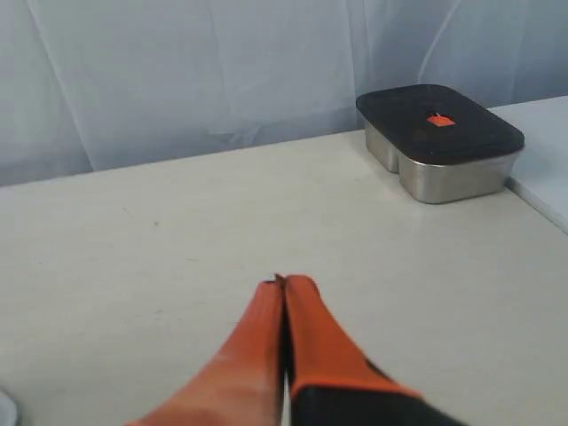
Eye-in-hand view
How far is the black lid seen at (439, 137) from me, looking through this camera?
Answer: About 52.8 centimetres.
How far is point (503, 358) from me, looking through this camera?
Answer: About 35.1 centimetres.
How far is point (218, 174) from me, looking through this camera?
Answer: About 64.6 centimetres.
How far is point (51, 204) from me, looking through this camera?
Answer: About 61.4 centimetres.
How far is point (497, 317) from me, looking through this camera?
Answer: About 38.5 centimetres.
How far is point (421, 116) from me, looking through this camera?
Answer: About 58.2 centimetres.
